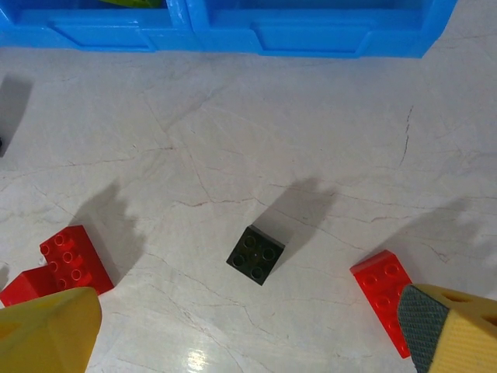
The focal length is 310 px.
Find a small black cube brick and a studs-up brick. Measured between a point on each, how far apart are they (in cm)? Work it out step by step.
Small black cube brick: pixel (256, 252), depth: about 22.3 cm
Studs-up brick: pixel (74, 264), depth: about 25.0 cm
Offset in the image plane: about 15.0 cm
Depth offset = 25.0 - 22.3 = 2.7 cm
Straight-line distance = sqrt(offset in the image plane^2 + depth offset^2) = sqrt(15.0^2 + 2.7^2) = 15.2 cm
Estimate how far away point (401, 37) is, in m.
0.172
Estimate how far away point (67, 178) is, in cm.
27.7
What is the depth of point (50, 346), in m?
0.071
